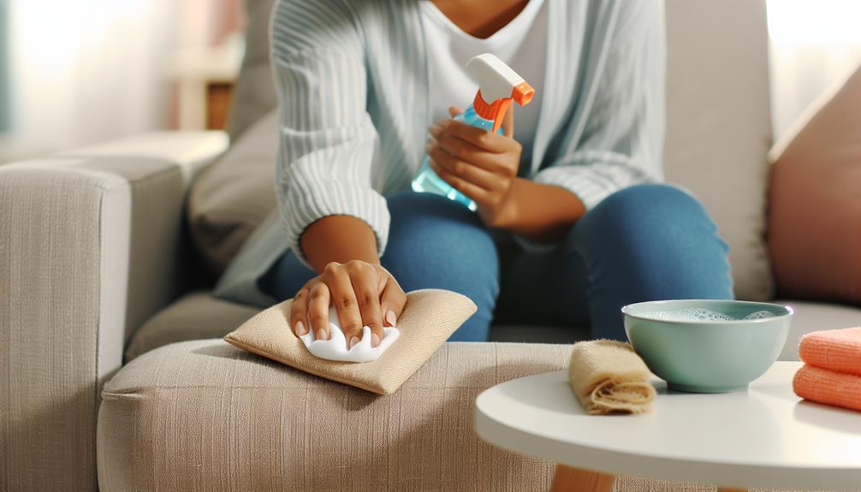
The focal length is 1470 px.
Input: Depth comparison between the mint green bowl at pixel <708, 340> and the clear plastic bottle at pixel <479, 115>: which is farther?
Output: clear plastic bottle
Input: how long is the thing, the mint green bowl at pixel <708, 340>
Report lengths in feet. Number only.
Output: 0.5
